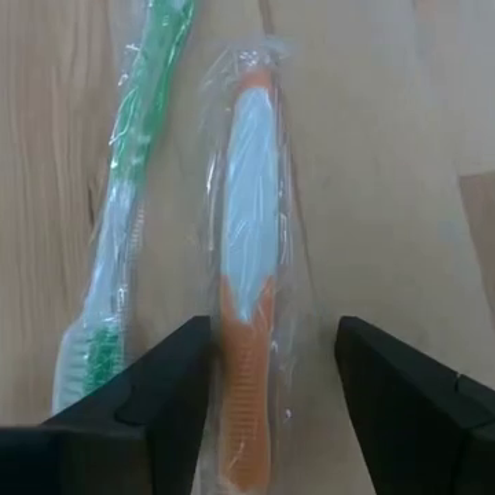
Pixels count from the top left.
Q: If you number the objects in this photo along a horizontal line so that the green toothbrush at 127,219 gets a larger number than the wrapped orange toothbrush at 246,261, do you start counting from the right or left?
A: Right.
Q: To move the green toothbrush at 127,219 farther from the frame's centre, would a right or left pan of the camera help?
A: Right.
